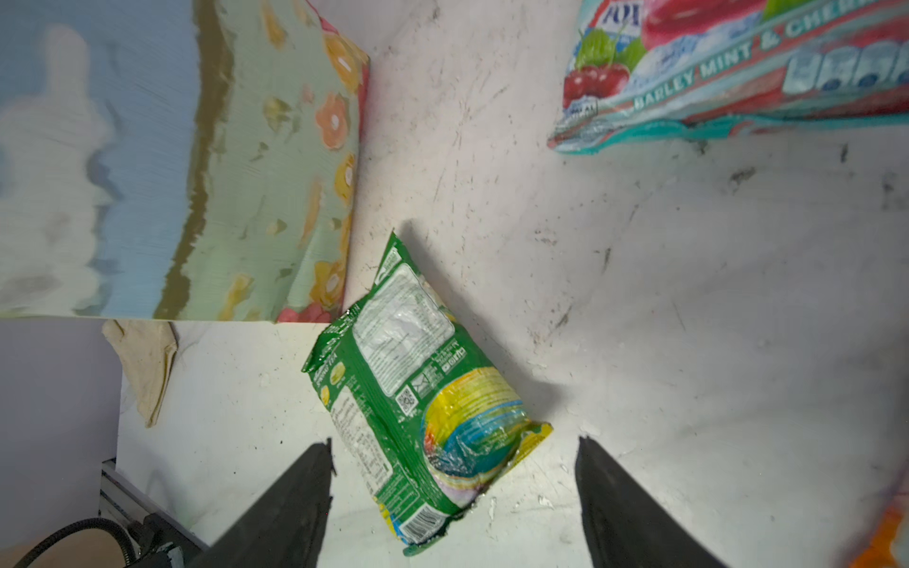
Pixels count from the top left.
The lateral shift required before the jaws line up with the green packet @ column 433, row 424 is one centimetre to the left.
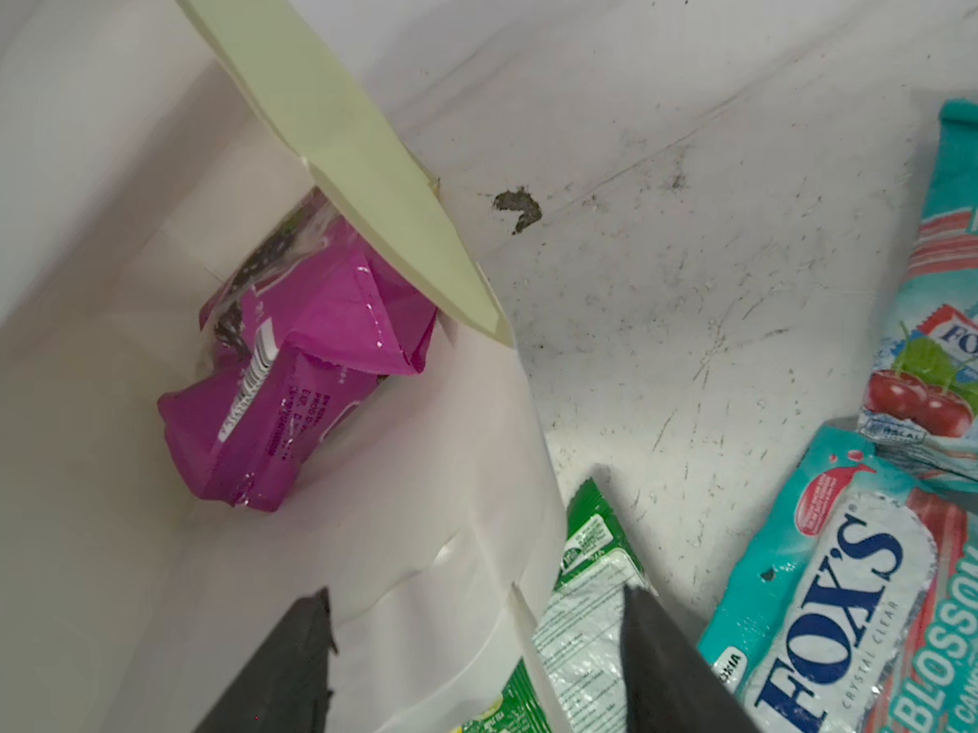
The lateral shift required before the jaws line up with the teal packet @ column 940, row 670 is sixteen centimetres to the right.
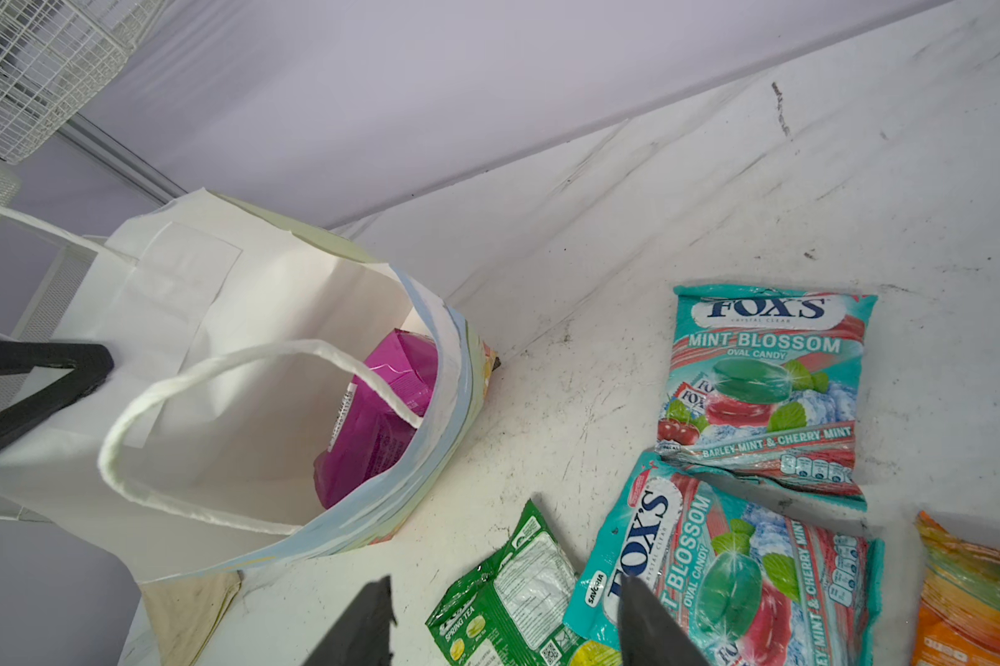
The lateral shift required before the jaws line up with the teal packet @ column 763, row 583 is sixteen centimetres to the right.
